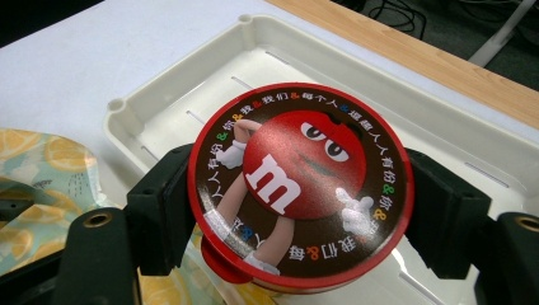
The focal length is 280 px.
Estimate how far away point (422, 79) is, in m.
0.293
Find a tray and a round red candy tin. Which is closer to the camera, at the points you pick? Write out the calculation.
Tray: at (262, 54), depth: about 31.9 cm
Round red candy tin: at (300, 181), depth: about 8.4 cm
Comparison: 8.4 < 31.9
Answer: round red candy tin
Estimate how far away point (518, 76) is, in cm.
125.6
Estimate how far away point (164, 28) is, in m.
0.357
